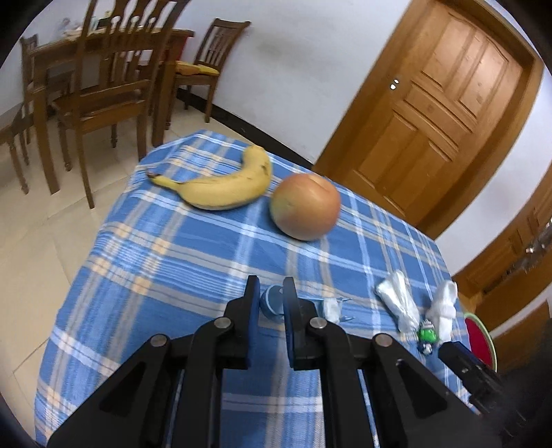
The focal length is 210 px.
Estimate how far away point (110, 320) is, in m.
0.10
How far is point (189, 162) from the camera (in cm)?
23.8
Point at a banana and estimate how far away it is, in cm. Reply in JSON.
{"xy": [233, 190], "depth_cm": 19.3}
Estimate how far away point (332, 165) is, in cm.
141.5
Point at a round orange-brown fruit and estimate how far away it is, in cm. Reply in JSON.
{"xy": [305, 204], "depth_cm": 18.3}
